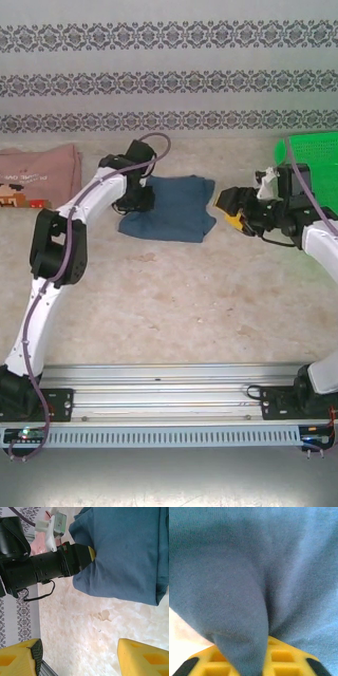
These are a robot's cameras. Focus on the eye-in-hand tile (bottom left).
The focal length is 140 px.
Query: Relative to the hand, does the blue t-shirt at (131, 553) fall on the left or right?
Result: right
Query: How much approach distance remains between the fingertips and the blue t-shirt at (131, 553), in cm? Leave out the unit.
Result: 16.6
